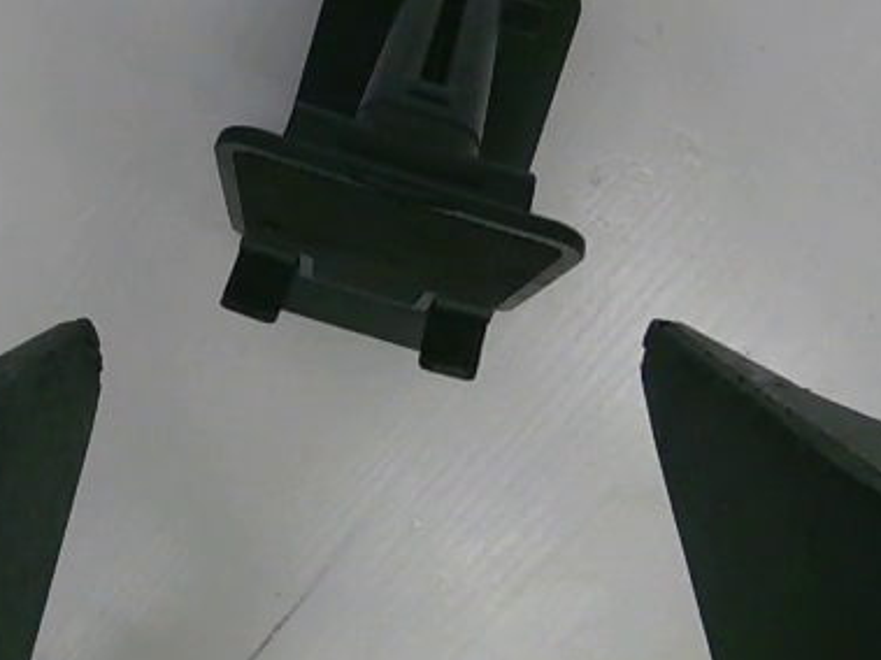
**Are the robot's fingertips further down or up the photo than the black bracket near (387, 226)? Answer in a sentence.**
The robot's fingertips are further down in the photo.

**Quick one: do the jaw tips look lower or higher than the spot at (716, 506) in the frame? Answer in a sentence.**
The jaw tips are higher in the frame.

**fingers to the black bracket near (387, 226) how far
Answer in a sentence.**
I'd put it at 0.028 m.

